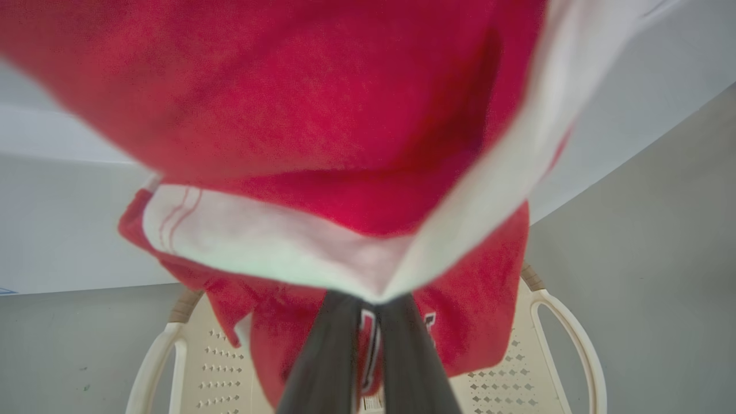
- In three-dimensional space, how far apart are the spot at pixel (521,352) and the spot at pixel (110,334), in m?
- 0.412 m
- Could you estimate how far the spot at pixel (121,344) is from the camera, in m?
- 0.287 m
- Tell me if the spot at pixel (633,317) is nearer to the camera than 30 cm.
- no
